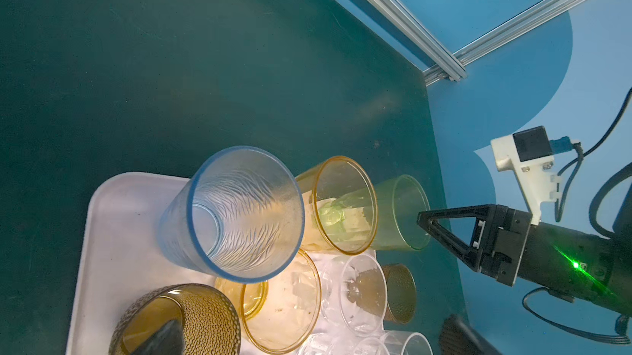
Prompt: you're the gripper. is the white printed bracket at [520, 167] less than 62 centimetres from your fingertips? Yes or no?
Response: Yes.

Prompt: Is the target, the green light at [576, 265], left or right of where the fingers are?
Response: Right.

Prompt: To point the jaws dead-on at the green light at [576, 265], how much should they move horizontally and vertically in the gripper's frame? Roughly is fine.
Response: 23 centimetres right; 7 centimetres down.

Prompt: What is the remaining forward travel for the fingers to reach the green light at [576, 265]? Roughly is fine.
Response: 10 centimetres.

